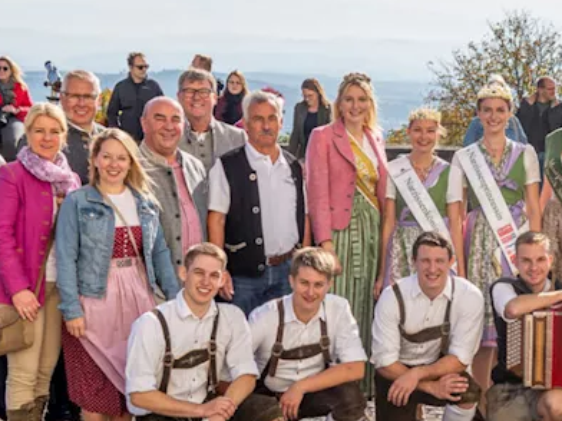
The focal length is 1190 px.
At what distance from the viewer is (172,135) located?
6086mm

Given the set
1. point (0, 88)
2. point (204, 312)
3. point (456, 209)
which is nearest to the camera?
point (204, 312)

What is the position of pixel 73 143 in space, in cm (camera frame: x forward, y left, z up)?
(696, 115, 37)

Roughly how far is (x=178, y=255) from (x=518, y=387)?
1803 millimetres

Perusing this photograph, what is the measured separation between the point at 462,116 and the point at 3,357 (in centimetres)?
2345

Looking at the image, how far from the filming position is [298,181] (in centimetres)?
640

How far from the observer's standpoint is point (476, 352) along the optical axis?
19.8ft

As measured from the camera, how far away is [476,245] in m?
6.64

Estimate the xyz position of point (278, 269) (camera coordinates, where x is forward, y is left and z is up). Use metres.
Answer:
(6.43, 0.00, -0.32)

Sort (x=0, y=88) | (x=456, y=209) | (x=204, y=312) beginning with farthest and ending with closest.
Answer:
1. (x=0, y=88)
2. (x=456, y=209)
3. (x=204, y=312)

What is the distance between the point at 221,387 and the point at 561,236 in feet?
7.49

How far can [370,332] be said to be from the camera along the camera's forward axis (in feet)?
21.6

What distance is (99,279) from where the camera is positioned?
18.1 ft

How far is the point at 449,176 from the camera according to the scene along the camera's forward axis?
6.58 m

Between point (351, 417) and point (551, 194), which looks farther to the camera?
point (551, 194)

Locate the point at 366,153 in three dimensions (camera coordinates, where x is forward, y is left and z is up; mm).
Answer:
(6429, -467, 306)

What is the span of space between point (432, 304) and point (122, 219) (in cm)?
151

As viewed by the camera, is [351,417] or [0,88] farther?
[0,88]

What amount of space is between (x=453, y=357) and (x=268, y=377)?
88 cm

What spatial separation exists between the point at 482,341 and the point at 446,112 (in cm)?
2365

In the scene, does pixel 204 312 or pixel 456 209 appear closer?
pixel 204 312

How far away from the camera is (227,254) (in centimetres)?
626

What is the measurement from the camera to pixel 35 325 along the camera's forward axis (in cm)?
563
